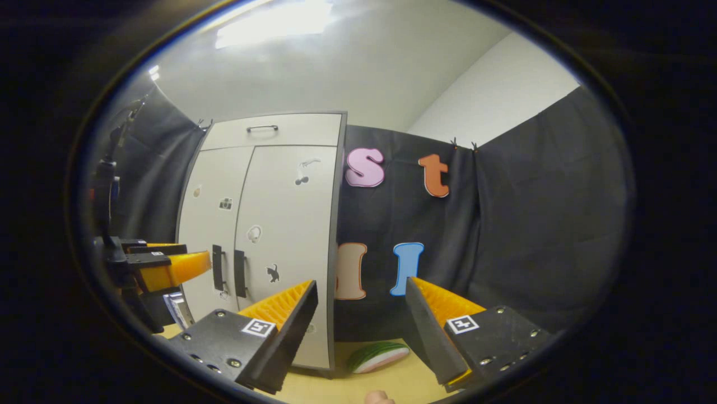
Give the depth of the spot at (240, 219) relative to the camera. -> Looking through the camera, the spot at (240, 219) is about 40.8 centimetres away.
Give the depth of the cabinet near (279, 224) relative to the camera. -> Looking through the camera, the cabinet near (279, 224) is about 41.7 centimetres away.
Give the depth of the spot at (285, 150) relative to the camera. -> Looking through the camera, the spot at (285, 150) is about 46.2 centimetres away.
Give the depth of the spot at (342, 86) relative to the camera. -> Looking through the camera, the spot at (342, 86) is about 146.5 centimetres away.
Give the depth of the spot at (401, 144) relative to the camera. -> Looking through the camera, the spot at (401, 144) is about 92.1 centimetres away.
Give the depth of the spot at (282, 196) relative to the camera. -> Looking through the camera, the spot at (282, 196) is about 43.3 centimetres away.
